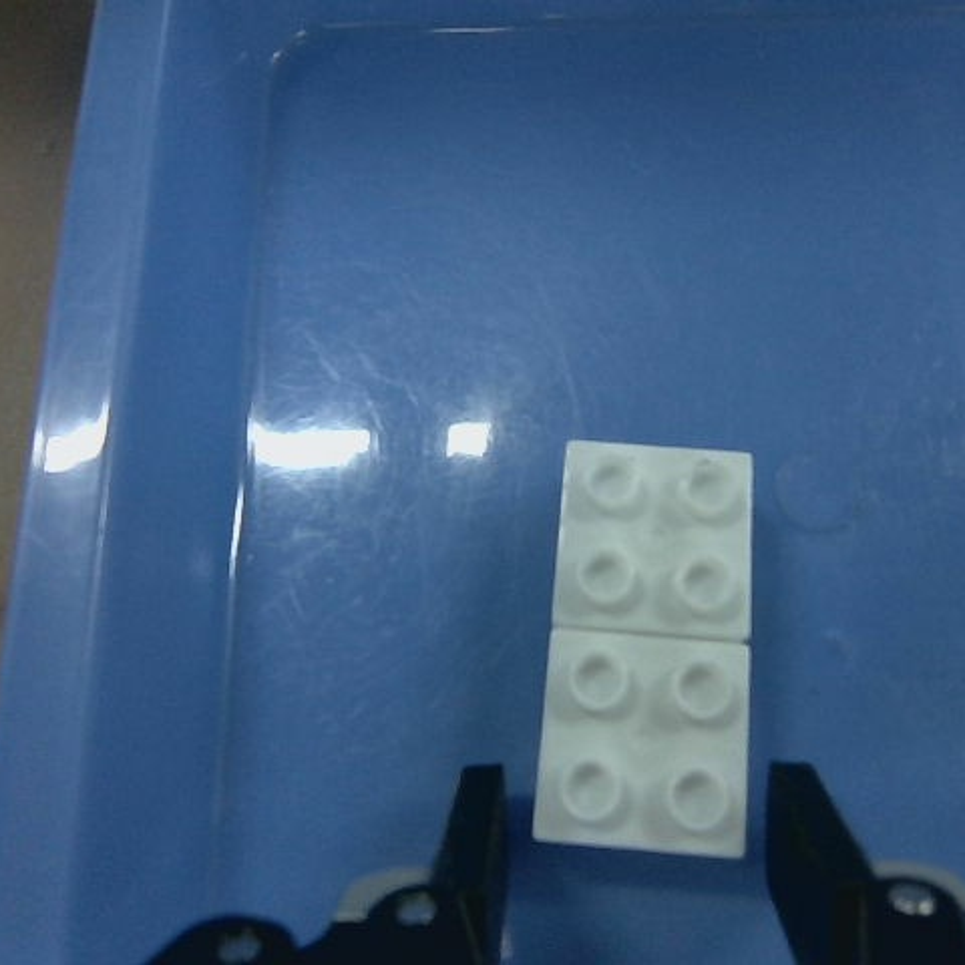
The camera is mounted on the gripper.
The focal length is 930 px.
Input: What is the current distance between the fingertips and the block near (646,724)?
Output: Around 1.0 in, I'd say.
